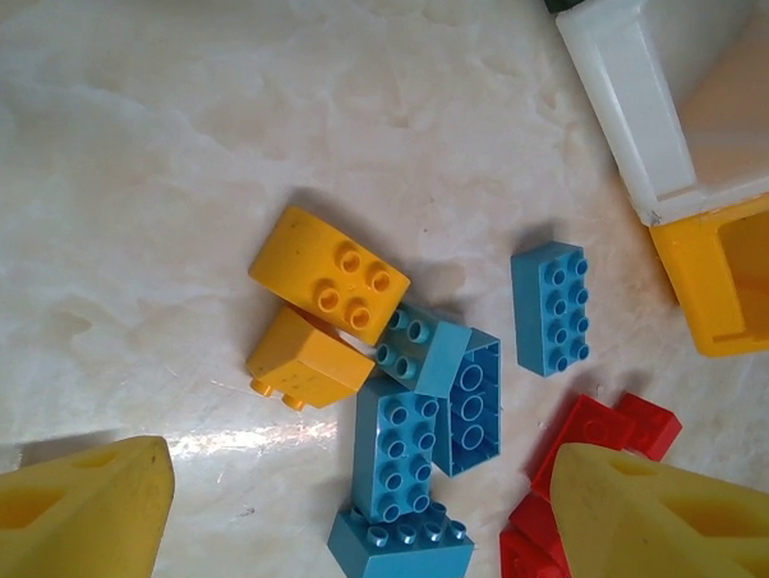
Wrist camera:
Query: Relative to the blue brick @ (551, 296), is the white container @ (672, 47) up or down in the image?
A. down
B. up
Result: B
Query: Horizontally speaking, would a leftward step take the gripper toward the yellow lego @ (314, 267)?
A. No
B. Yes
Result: B
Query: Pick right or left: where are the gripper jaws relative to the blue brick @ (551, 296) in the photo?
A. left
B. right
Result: A
